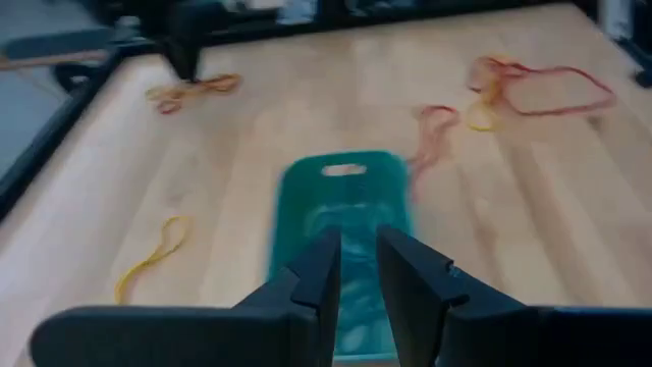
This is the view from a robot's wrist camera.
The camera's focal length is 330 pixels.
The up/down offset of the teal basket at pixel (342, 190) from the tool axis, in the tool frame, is 2in down.
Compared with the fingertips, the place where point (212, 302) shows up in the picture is lower.
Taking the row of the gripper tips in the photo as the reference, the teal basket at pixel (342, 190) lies above it.
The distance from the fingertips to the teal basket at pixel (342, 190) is 7in.
